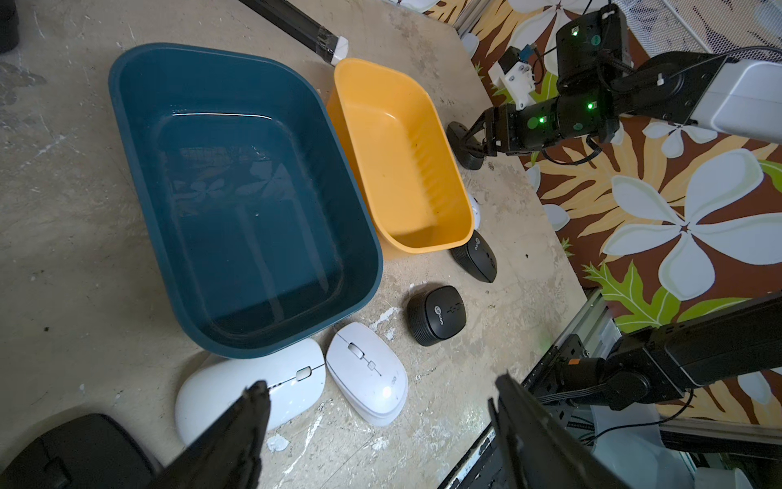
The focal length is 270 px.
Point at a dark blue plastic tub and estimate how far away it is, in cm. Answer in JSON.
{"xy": [262, 231], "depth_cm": 27.1}
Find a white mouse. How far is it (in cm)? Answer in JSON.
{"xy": [365, 365], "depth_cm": 25.9}
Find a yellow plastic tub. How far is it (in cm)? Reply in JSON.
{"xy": [381, 107], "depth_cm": 41.1}
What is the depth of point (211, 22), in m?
0.325
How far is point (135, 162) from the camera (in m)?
0.181
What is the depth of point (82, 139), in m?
0.222
